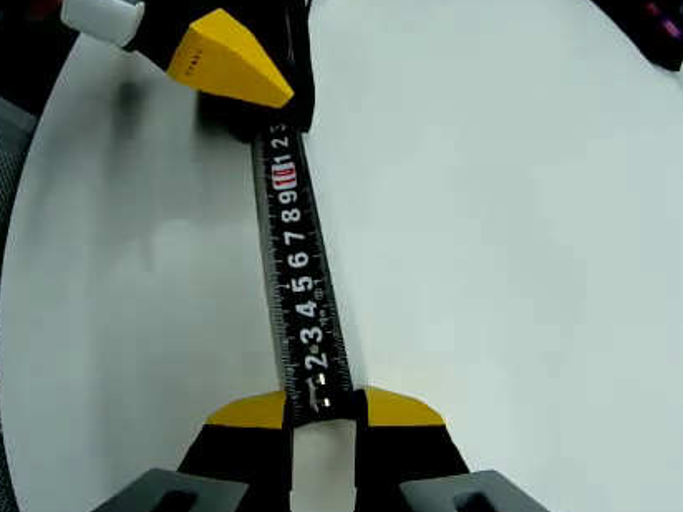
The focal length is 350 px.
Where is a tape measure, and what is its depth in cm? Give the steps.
Position in the image: (305, 315)
Edges: (265, 279), (327, 267)
Apparent size = √((327 − 265)² + (279 − 267)²) = 63 px
Physical size ≈ 2.3 cm
Distance = focal length × physical size / apparent size = 350 × 2.3 / 63 = 12.8 cm
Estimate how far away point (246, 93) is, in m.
0.13
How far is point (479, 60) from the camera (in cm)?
19.7
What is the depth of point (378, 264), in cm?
14.6
